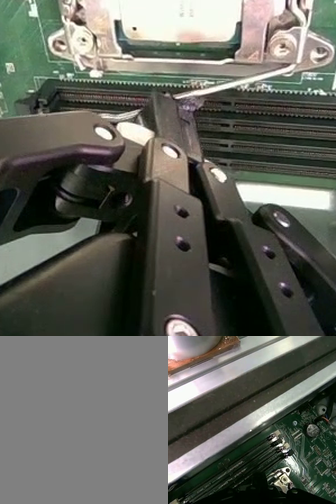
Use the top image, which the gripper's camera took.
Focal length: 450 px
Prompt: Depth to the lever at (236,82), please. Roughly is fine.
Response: Approximately 17 cm.

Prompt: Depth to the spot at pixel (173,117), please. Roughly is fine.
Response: Approximately 14 cm.

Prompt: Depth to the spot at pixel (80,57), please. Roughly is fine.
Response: Approximately 17 cm.

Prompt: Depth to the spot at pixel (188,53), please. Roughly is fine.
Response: Approximately 16 cm.

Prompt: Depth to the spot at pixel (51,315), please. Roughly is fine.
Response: Approximately 6 cm.

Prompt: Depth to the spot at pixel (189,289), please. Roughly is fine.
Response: Approximately 7 cm.

